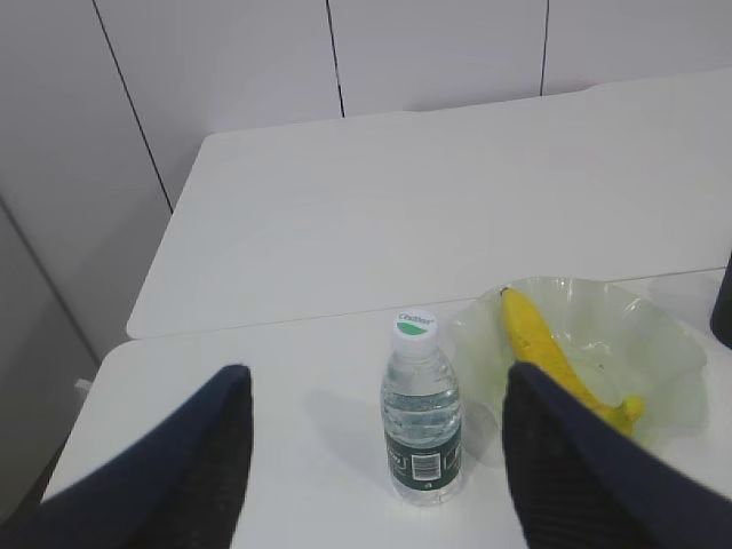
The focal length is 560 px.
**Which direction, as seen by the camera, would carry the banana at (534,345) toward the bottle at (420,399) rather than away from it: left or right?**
Left.

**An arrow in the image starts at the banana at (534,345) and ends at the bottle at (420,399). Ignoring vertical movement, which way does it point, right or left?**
Left.

